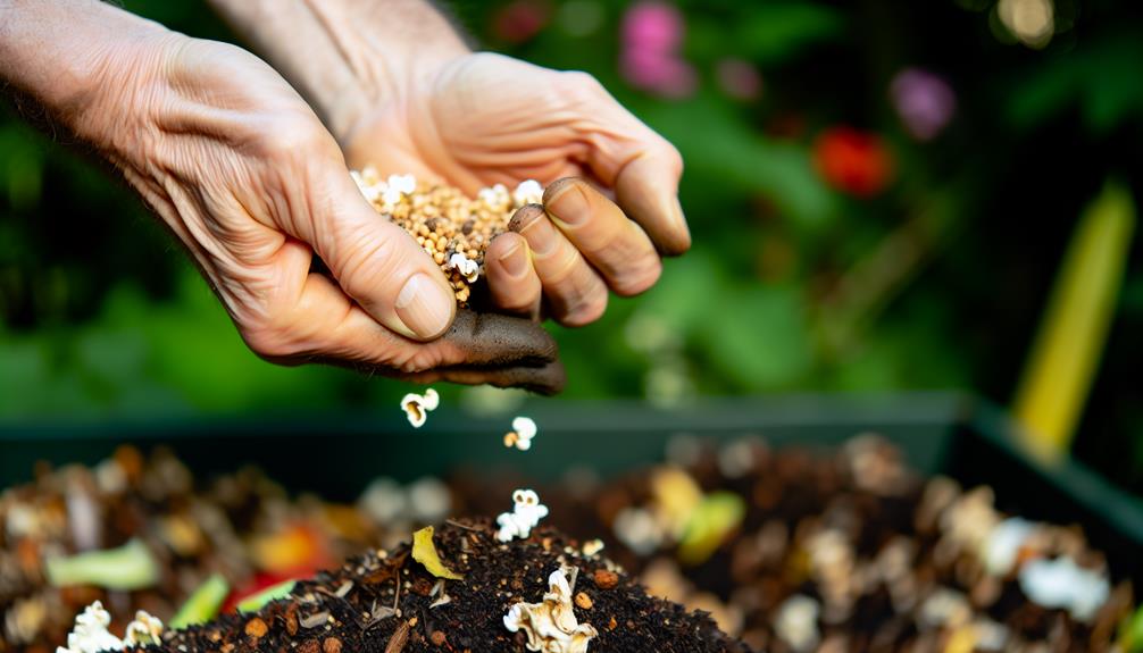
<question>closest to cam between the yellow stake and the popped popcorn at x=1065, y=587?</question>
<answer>The popped popcorn.</answer>
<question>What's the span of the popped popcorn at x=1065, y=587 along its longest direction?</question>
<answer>56 mm.</answer>
